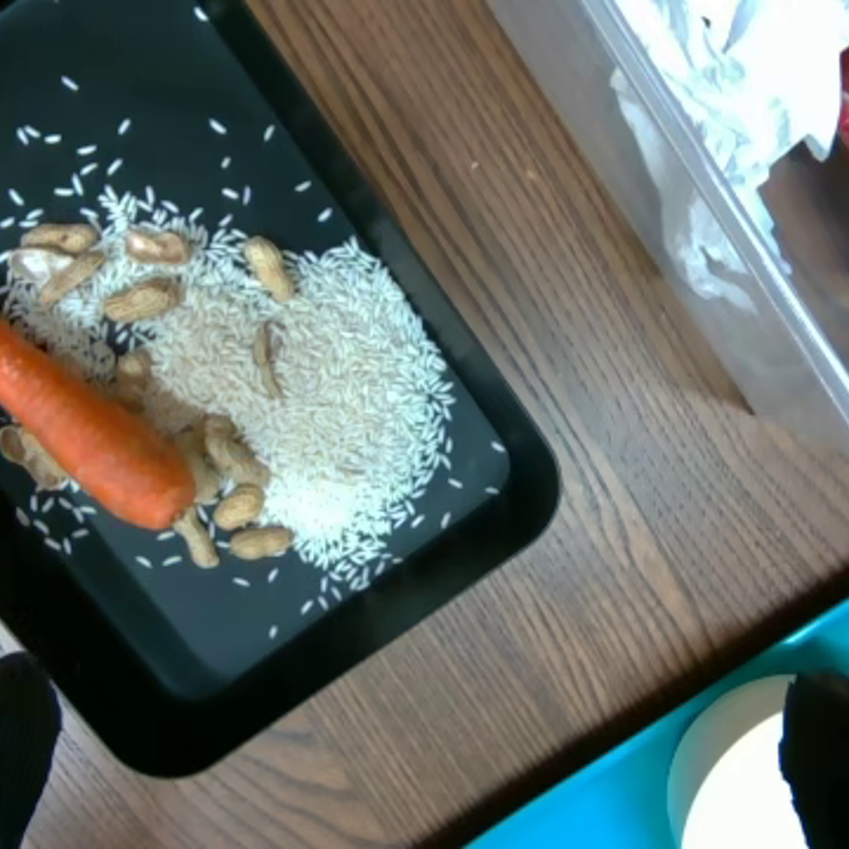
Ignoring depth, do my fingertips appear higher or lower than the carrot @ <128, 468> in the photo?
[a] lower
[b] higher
a
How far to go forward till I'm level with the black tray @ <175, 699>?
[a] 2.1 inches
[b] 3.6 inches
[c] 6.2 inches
c
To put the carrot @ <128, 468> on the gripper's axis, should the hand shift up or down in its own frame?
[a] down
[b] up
a
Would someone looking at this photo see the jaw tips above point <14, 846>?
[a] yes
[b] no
a
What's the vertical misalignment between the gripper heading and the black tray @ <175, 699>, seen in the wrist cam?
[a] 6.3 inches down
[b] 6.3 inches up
a
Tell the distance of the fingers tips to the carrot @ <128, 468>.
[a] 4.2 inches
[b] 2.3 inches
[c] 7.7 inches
c
